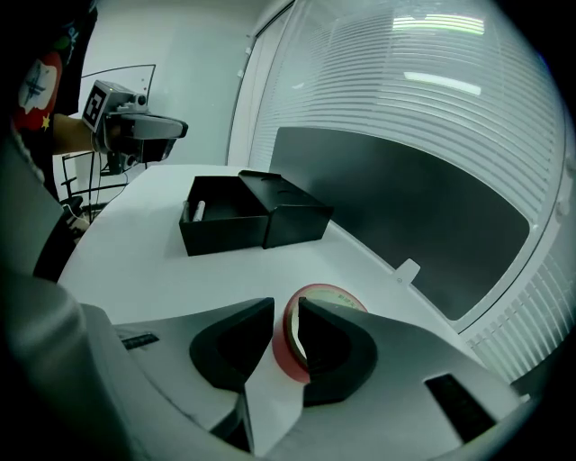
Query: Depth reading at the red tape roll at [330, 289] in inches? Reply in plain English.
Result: Along the camera's viewing axis, the red tape roll at [330, 289] is 4.9 in out.
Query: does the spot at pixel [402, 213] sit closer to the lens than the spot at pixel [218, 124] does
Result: yes
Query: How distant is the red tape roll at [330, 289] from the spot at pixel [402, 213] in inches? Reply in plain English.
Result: The 3D distance between the spot at pixel [402, 213] and the red tape roll at [330, 289] comes to 9.0 in.
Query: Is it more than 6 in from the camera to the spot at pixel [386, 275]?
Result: yes
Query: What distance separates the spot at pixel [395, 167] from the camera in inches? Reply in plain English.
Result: Measured from the camera, the spot at pixel [395, 167] is 8.6 in away.
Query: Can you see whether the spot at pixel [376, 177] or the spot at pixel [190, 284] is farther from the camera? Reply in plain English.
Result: Between the spot at pixel [376, 177] and the spot at pixel [190, 284], the greater distance from the camera belongs to the spot at pixel [376, 177].
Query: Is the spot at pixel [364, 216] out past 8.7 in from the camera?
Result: yes
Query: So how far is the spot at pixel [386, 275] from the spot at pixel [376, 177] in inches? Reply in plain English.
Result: A straight line from the spot at pixel [386, 275] to the spot at pixel [376, 177] would be 8.3 in long.
